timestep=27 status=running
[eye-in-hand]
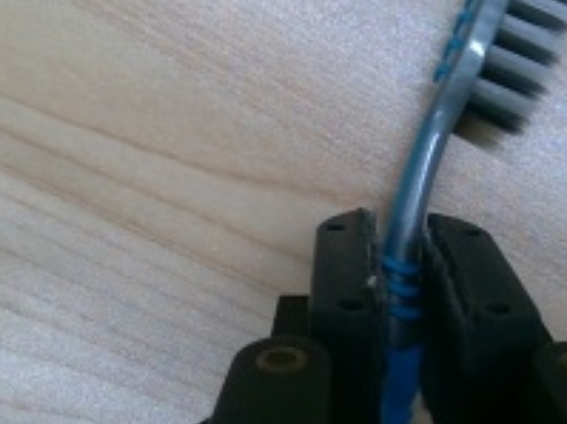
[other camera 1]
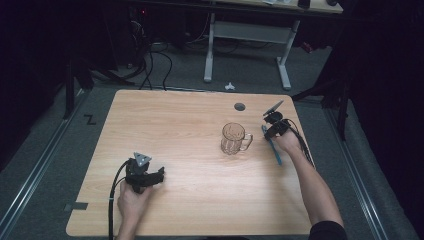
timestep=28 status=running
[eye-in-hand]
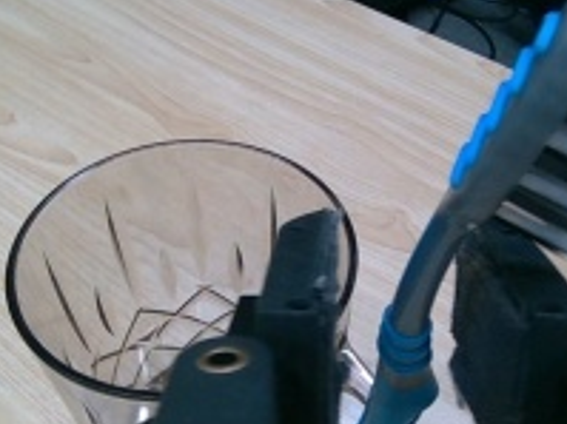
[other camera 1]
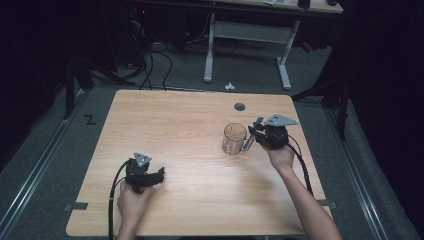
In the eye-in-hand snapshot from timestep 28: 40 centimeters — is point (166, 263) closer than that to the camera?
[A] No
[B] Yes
[B] Yes
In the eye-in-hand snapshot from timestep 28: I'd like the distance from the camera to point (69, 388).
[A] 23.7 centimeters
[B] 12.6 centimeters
[B] 12.6 centimeters
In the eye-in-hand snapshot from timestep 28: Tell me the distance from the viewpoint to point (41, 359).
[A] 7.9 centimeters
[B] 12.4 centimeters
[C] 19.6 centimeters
[B] 12.4 centimeters
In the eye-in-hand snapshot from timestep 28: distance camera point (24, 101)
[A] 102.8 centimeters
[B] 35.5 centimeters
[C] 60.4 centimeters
[B] 35.5 centimeters
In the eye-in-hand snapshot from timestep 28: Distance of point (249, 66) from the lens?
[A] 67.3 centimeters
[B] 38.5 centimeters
[B] 38.5 centimeters
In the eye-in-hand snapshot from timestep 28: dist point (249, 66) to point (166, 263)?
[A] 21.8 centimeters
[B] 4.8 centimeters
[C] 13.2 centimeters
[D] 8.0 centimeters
[A] 21.8 centimeters
